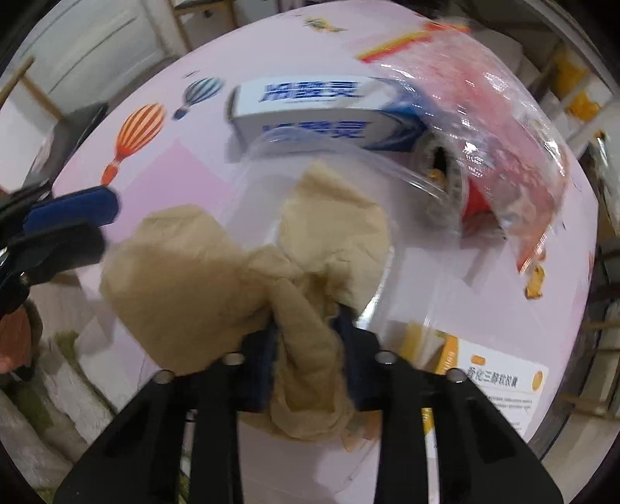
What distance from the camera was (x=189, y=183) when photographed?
15.2cm

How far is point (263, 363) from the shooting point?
0.078 meters

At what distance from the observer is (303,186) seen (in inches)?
5.59

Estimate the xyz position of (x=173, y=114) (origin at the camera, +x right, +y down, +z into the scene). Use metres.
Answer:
(-0.126, -0.133, 0.168)

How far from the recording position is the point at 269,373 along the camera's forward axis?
7.6cm

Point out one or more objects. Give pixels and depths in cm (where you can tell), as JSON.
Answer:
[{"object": "pink table", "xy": [163, 182], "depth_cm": 15.3}, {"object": "crumpled brown paper", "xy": [217, 279]}]

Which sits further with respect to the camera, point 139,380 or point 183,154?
point 183,154

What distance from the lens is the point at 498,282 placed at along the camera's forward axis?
0.136m

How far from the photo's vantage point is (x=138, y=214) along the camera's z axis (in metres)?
0.148

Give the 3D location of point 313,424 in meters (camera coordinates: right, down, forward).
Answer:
(0.002, 0.074, 0.086)

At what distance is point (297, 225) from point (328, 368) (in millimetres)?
78

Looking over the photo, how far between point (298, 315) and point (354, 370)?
3.7 cm

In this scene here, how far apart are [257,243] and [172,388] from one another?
0.319 feet

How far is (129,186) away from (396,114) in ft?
0.695

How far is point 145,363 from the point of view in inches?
4.99

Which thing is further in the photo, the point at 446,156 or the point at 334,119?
the point at 334,119

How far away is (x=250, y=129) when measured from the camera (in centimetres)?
13.7

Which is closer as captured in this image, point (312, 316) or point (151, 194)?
point (312, 316)
